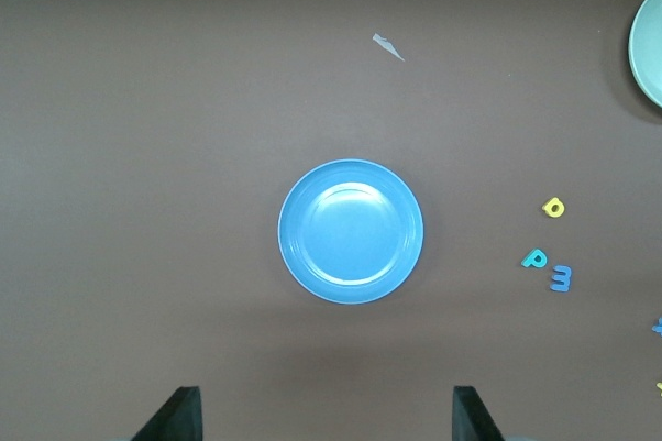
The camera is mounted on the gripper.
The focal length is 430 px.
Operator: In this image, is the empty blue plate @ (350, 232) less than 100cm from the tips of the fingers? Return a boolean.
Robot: true
